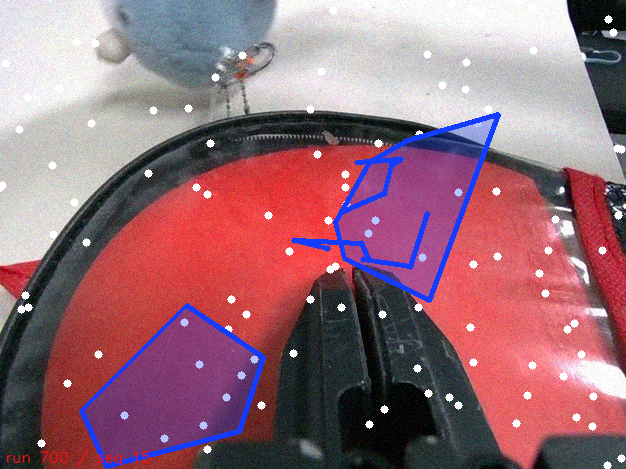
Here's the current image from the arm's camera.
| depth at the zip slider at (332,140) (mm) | 145 |
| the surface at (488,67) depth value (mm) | 242 |
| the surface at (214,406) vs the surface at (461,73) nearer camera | surface at (214,406) |
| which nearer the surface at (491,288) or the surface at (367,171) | surface at (491,288) |
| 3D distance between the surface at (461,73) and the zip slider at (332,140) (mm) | 139 |
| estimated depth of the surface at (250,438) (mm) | 85 |
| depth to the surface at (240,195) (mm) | 126 |
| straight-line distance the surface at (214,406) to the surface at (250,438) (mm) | 11 |
